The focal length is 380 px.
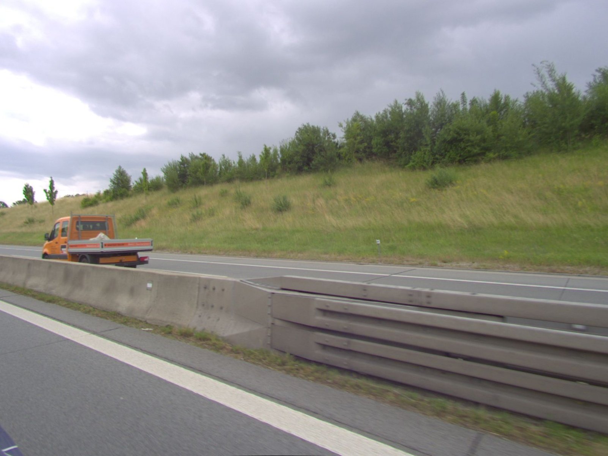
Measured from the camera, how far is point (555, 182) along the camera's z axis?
21.9 m

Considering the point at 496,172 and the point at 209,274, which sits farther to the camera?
the point at 496,172

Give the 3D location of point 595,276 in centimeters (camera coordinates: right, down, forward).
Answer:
(1001, 161, 1375)

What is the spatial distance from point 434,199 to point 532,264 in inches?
379

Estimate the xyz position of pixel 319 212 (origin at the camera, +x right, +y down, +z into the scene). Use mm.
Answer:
(1078, -1102, 28405)

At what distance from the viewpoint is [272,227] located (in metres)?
28.2

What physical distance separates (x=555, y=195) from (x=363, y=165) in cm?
2007

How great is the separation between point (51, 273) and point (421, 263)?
47.6 ft

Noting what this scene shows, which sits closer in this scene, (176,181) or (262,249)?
(262,249)

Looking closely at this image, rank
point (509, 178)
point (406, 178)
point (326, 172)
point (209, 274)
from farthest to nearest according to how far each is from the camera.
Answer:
1. point (326, 172)
2. point (406, 178)
3. point (509, 178)
4. point (209, 274)

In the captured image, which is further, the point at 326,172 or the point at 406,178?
the point at 326,172

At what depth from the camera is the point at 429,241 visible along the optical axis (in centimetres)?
2021

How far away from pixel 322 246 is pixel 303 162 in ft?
66.6

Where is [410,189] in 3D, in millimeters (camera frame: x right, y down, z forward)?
(7532, -2658, 27528)

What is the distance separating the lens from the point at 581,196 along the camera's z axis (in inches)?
777

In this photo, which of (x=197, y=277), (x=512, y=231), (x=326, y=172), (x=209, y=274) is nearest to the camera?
(x=197, y=277)

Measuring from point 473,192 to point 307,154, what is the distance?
71.7ft

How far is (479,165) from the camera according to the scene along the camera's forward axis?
28.9m

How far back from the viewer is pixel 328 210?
1112 inches

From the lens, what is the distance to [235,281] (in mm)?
12419

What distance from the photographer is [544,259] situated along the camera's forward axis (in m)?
15.7

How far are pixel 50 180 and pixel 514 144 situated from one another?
230 ft

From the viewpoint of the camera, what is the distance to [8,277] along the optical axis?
34.2ft
